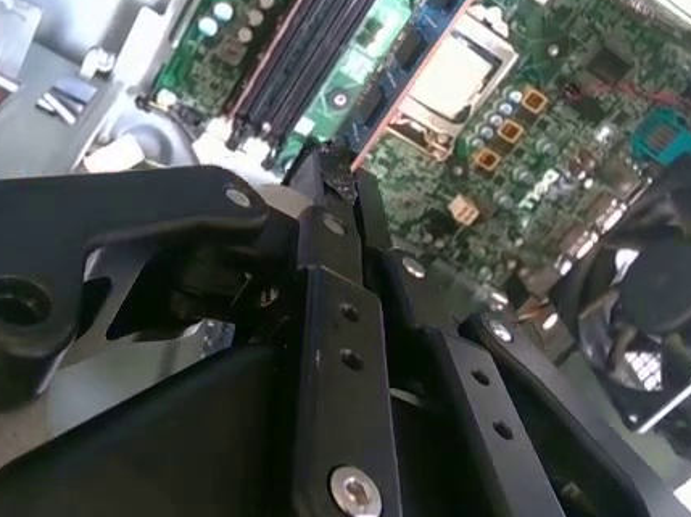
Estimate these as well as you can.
How far are point (34, 318) and point (335, 432) from each other (cm)? Just the number. 3.6
the depth at point (34, 318) (cm)? Just the number. 6.9
What's the additional depth of point (538, 379) compared with point (335, 432) (cm)? Just the number. 3.7
Point (242, 434) vs point (366, 252): is the first one nearer the camera? Yes.
